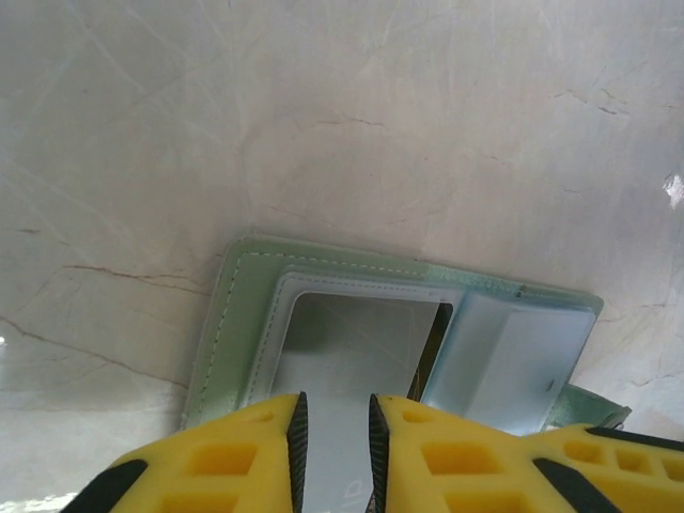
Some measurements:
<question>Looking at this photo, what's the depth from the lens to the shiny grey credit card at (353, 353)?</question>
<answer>About 110 millimeters</answer>
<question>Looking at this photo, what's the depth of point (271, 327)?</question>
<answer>About 96 millimeters</answer>
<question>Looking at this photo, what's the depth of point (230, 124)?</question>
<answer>About 84 millimeters</answer>
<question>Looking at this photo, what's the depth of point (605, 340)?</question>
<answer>About 191 millimeters</answer>
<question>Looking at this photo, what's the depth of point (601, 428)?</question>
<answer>About 131 millimeters</answer>
